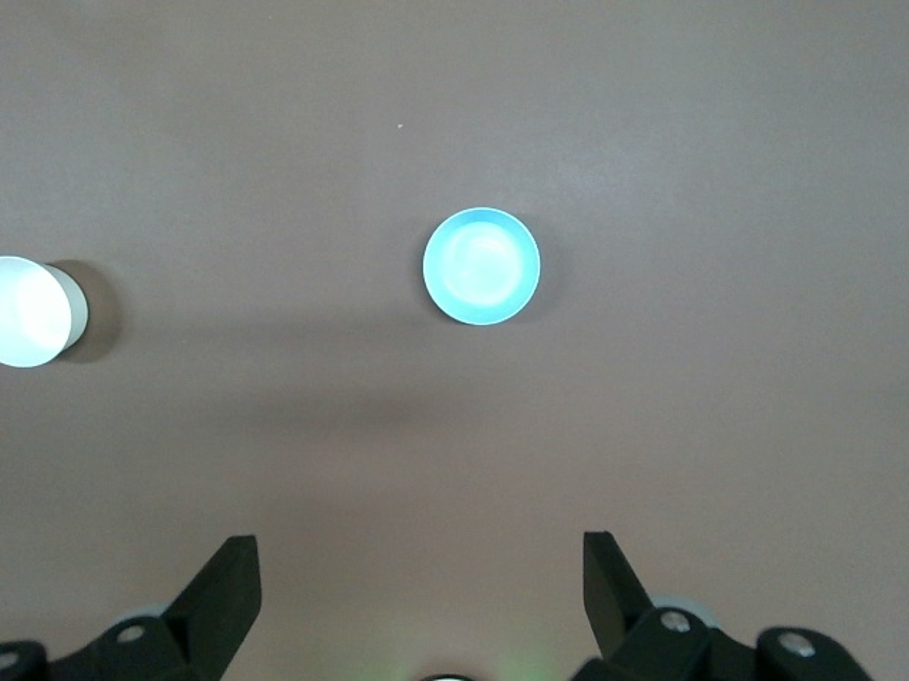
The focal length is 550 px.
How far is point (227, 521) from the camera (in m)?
0.67
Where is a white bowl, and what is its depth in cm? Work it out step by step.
Position in the image: (31, 312)
Edges: (44, 264), (44, 363)
Size in the image = 363 − 264 = 99 px
Actual size ≈ 10.4 cm
Distance from the camera = focal length × actual size ÷ size in the image = 550 × 10.4 ÷ 99 = 57.8 cm
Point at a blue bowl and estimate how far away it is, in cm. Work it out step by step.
Position in the image: (482, 267)
Edges: (422, 266), (540, 266)
Size in the image = 540 − 422 = 118 px
Actual size ≈ 12.4 cm
Distance from the camera = focal length × actual size ÷ size in the image = 550 × 12.4 ÷ 118 = 57.8 cm
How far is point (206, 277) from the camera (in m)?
0.62
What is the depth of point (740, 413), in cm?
62.3
